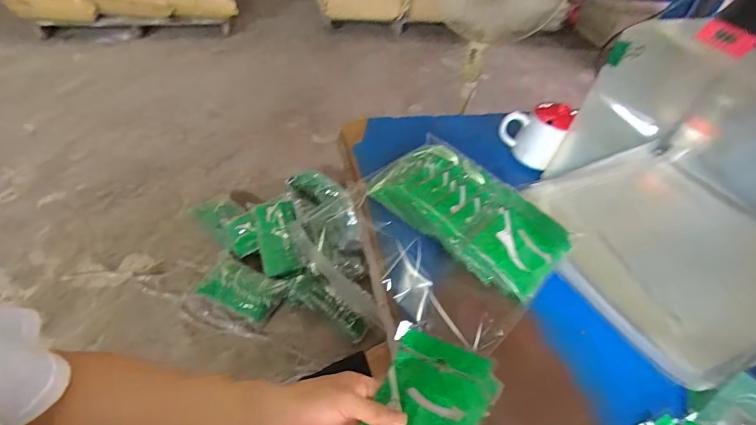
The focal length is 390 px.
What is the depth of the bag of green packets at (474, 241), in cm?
55.5
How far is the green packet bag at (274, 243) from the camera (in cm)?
134.7
